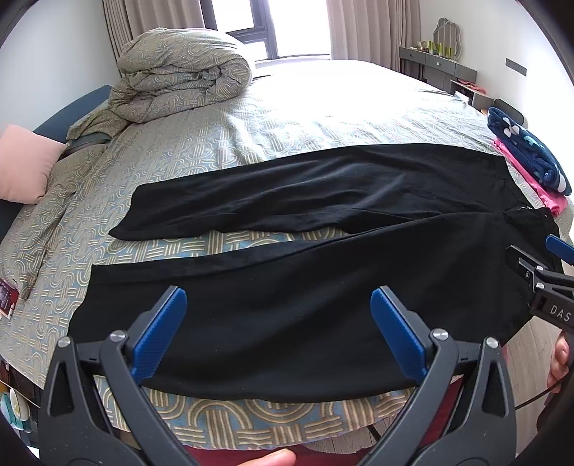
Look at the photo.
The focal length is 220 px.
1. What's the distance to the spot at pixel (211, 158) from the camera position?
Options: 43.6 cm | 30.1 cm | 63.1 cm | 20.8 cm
43.6 cm
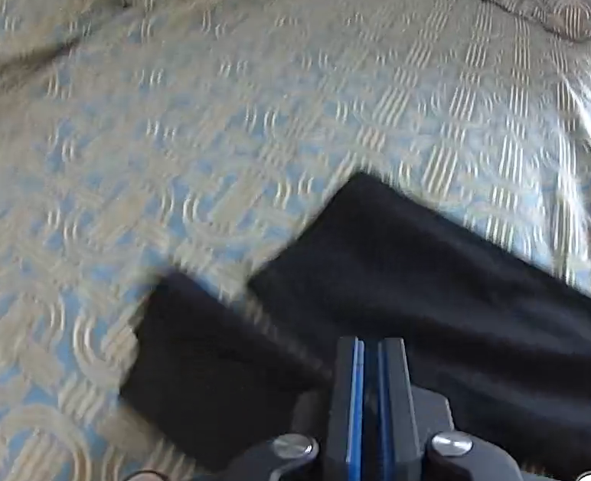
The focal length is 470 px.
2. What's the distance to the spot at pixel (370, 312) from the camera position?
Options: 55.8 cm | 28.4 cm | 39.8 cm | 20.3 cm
28.4 cm
